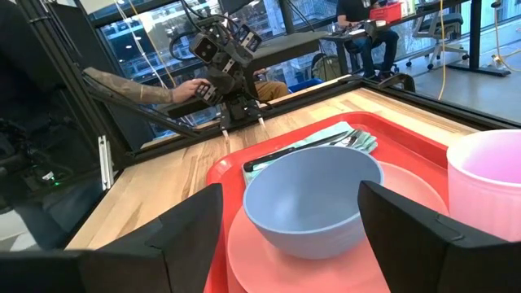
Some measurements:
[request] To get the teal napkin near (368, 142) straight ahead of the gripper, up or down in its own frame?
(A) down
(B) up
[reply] (A) down
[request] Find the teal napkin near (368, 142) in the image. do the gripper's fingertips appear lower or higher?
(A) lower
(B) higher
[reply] (A) lower
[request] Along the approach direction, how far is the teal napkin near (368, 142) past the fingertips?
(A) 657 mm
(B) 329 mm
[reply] (B) 329 mm
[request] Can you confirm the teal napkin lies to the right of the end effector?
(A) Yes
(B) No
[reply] (A) Yes
